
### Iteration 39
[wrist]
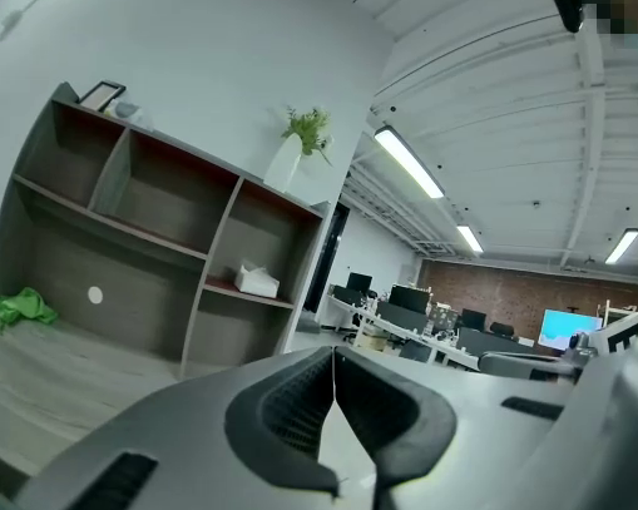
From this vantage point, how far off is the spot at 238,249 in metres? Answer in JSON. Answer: {"answer_m": 0.55}
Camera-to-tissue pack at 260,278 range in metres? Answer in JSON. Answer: {"answer_m": 0.47}
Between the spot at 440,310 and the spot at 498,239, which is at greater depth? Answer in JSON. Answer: {"answer": "spot at 498,239"}
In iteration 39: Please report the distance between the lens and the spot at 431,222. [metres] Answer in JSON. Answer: {"answer_m": 3.32}
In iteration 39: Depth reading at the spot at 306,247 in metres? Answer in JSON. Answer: {"answer_m": 0.57}

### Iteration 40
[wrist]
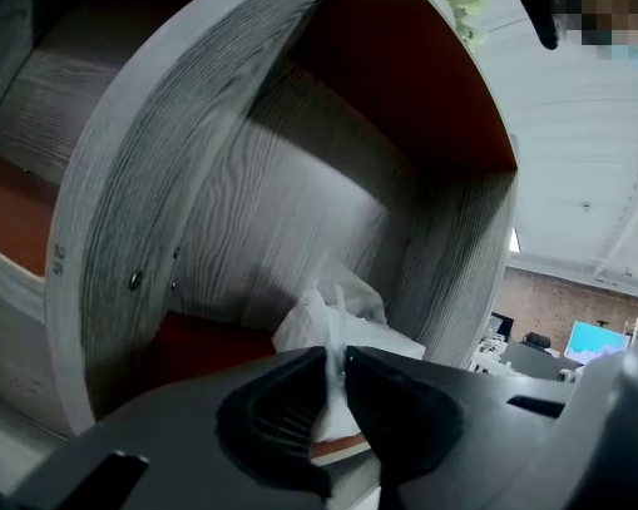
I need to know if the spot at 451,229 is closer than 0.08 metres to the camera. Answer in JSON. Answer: {"answer": false}
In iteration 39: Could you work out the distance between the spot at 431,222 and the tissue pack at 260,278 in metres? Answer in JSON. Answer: {"answer_m": 3.76}
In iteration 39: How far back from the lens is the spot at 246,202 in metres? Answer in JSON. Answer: {"answer_m": 0.55}
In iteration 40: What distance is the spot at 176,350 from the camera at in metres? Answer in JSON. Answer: {"answer_m": 0.10}
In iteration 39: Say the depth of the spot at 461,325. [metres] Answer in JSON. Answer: {"answer_m": 3.10}
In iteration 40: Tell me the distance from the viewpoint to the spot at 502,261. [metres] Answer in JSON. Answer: {"answer_m": 0.14}
